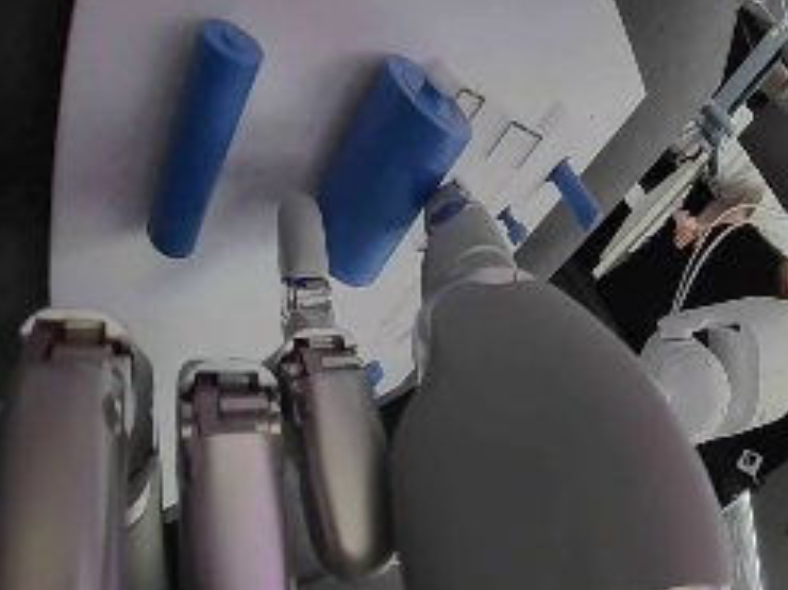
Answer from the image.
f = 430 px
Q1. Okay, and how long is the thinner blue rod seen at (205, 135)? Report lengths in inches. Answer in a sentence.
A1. Tip to tip, the thinner blue rod seen at (205, 135) measures about 2 in.

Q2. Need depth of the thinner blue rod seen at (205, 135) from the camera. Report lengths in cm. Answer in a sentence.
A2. Along the camera's viewing axis, the thinner blue rod seen at (205, 135) is 8 cm out.

